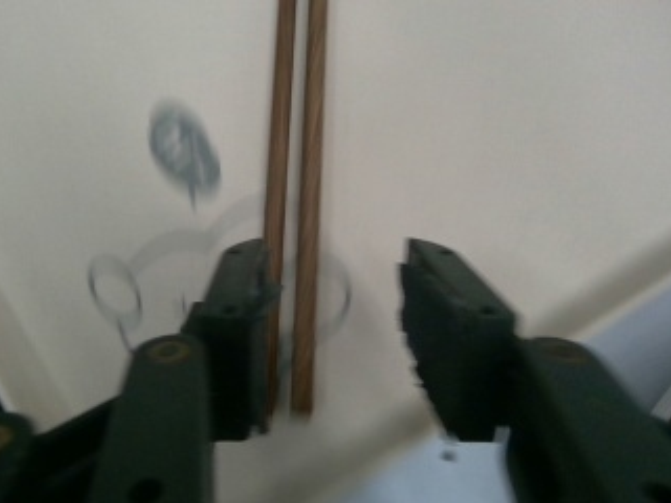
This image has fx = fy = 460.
Operator: In this photo, does the chopsticks @ column 311, row 189 lie less than 0.21 m from the point the shot was taken from? Write 1 for yes and 0 for no.
Robot: 1
Operator: Tell me the distance from the camera to the point at column 19, row 59. Tell me briefly.
Robot: Around 0.145 m.
Operator: Along the optical axis, what's the offset from the point at column 487, row 420 to the point at column 298, row 411? Tell me briefly.
Robot: 0.063 m farther.
Operator: Looking at this photo, what's the depth of the point at column 426, row 93? Tell me briefly.
Robot: Roughly 0.151 m from the viewpoint.
